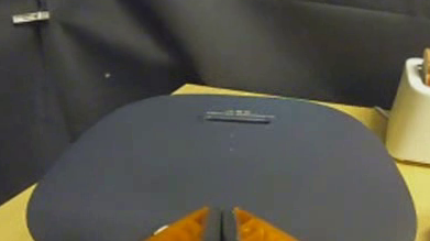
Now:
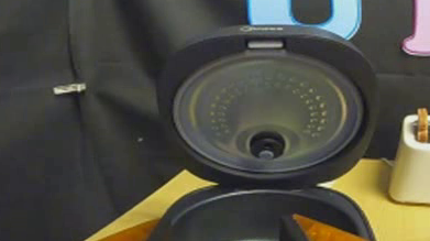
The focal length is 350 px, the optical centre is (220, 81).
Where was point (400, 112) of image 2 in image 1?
[401, 55]
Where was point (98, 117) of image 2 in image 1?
[61, 47]
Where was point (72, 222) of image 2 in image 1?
[35, 170]
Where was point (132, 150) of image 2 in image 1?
[98, 85]
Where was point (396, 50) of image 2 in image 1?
out of view
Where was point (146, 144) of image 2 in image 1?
[115, 80]
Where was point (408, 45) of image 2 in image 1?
out of view
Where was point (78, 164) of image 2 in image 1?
[42, 105]
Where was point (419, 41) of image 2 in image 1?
out of view
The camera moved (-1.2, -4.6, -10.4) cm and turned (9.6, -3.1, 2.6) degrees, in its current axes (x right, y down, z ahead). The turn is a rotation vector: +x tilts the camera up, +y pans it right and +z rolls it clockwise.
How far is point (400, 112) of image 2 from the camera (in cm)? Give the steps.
In image 1: (401, 55)
Lens distortion: too large to triangulate
Estimated depth ~ 82.6 cm
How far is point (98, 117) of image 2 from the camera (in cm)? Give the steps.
In image 1: (61, 47)
Lens distortion: too large to triangulate
Estimated depth ~ 112.4 cm
